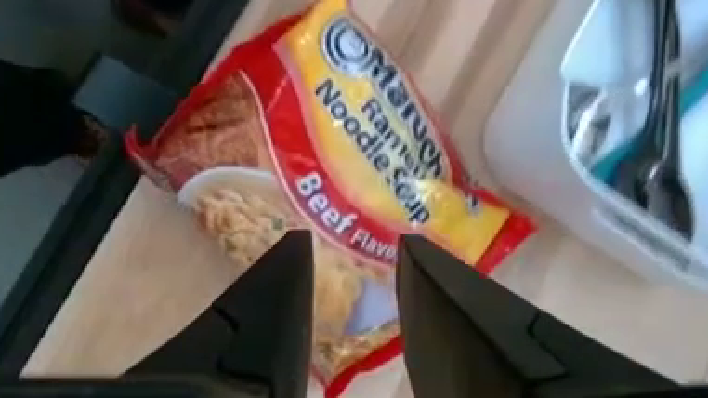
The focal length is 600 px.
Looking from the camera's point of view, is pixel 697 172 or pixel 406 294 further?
pixel 697 172

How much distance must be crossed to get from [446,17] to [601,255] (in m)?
0.135

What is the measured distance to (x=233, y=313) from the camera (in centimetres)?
7.2

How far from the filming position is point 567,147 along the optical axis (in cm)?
20.5

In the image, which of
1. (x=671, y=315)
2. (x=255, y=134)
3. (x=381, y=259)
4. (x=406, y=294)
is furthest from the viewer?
(x=671, y=315)

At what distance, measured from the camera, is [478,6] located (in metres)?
0.288

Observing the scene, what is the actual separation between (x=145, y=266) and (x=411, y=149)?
12.1 centimetres

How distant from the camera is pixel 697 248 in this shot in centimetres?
31.1

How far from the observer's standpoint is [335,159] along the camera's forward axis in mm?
222

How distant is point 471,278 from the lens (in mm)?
86

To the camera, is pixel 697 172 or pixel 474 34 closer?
pixel 474 34

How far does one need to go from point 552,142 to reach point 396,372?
0.125 meters

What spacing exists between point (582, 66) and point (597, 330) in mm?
125

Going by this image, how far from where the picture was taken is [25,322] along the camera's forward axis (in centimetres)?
24.1

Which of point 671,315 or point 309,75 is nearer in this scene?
point 309,75

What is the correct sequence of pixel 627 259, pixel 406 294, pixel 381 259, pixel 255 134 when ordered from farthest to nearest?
1. pixel 627 259
2. pixel 381 259
3. pixel 255 134
4. pixel 406 294

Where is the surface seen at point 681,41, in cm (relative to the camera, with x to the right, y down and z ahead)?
(16.2, -7.9, 30.8)

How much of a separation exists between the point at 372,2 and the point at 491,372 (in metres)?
0.235

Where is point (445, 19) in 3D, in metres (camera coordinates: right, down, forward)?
(0.043, -0.085, 0.284)

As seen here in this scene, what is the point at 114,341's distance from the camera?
0.817 feet

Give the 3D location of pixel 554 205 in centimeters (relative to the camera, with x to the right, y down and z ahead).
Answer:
(8.4, 0.2, 26.3)

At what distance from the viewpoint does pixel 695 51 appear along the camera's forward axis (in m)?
0.310

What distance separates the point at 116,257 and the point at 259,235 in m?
0.069
